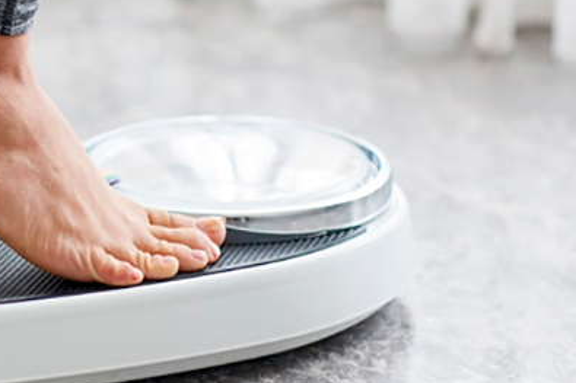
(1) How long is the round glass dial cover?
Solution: Approx. 19.1 cm.
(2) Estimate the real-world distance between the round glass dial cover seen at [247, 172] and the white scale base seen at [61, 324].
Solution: Approx. 21.6 cm.
